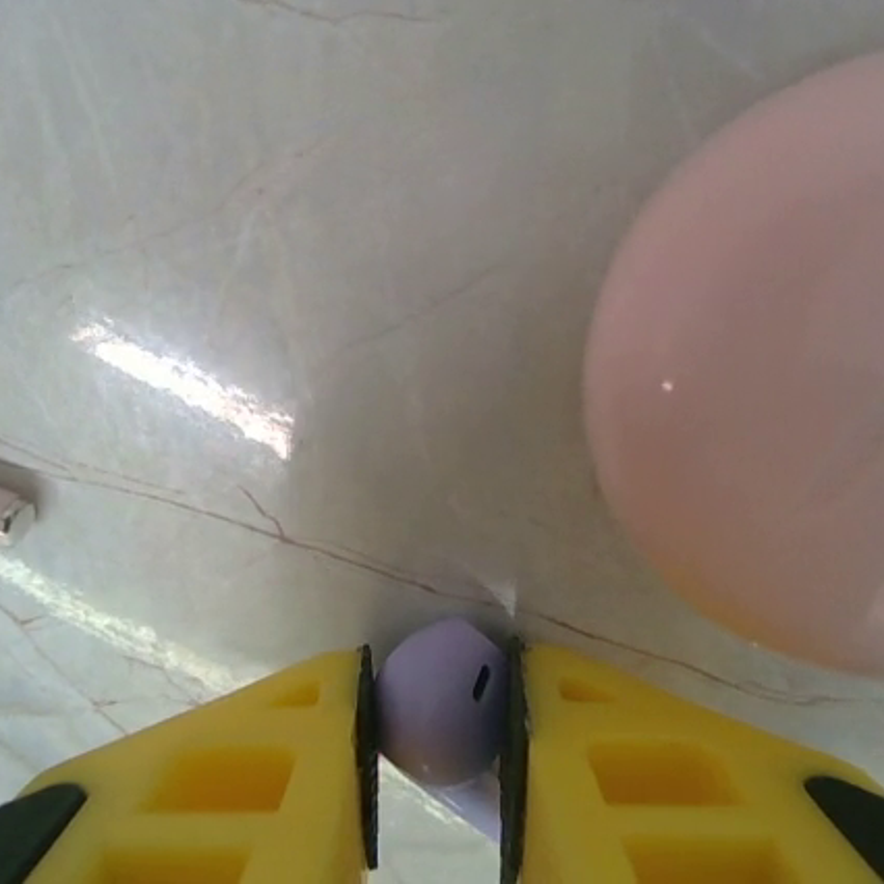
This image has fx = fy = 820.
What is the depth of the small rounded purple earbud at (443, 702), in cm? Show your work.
True span ≈ 1.6 cm
Endpoints: (443, 621), (443, 785)
Span in the image = 785 − 621 = 164 px
Depth = focal length × true span ÷ span in the image = 820 × 1.6 ÷ 164 = 8.0 cm
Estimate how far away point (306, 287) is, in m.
0.079
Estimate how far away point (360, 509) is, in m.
0.088
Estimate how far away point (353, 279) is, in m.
0.078
